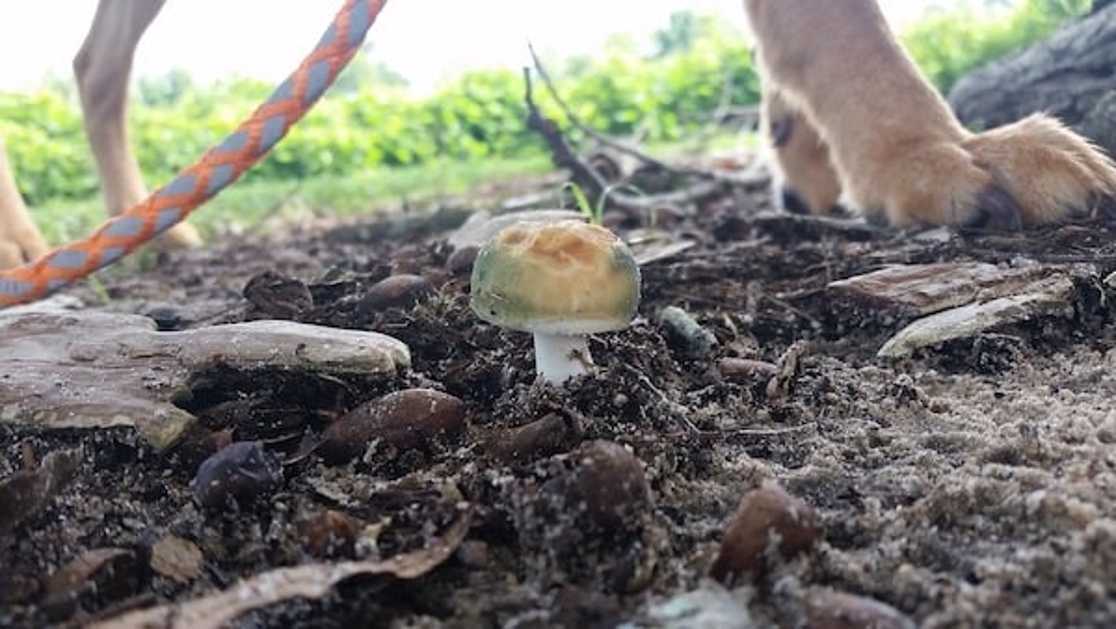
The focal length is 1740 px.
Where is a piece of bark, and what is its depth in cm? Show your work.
Pixel: (943, 285)
Edges: (832, 296), (1096, 270)
Size in pixels = √((1096 - 832)² + (296 - 270)²) = 265 px
Real size ≈ 9.6 cm
Depth = focal length × real size / size in pixels = 1740 × 9.6 / 265 = 63.0 cm
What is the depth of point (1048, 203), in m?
0.69
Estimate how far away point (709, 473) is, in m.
0.53
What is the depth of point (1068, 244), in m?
0.66
